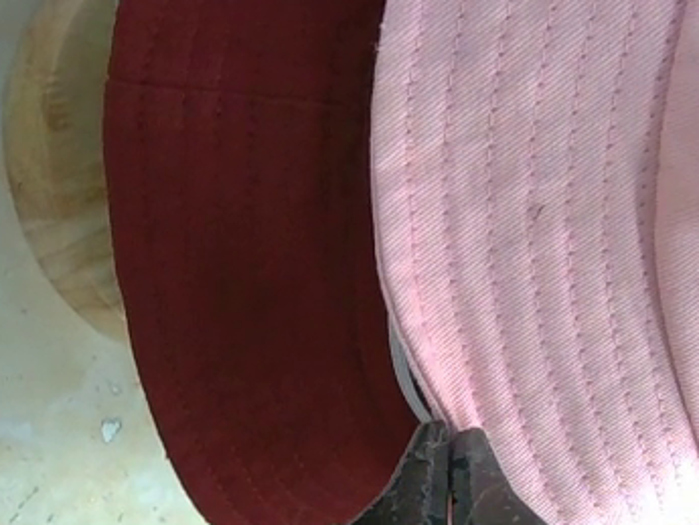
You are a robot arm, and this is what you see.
### How far does pixel 359,96 lie from the point of view of this shot? Reply in plain English.
Somewhere near 16.0 cm.

### How far from the pink hat near 663,163 is pixel 606,495? Reply in plain English.
Somewhere around 7.0 cm.

### I need to know which of pixel 689,313 and pixel 308,519 is farther from the camera. Reply in plain English.
Pixel 308,519 is deeper.

